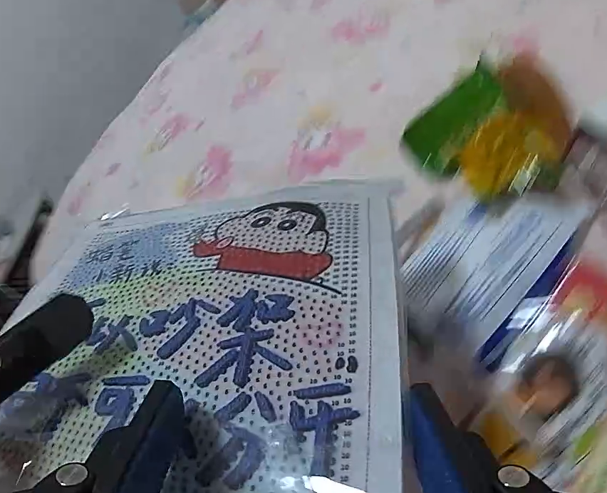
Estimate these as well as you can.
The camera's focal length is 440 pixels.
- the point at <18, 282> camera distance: 51.9 inches
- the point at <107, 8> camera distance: 72.8 inches
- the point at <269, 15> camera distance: 29.2 inches
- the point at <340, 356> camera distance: 4.8 inches
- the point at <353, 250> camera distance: 6.0 inches
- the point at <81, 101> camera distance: 74.0 inches
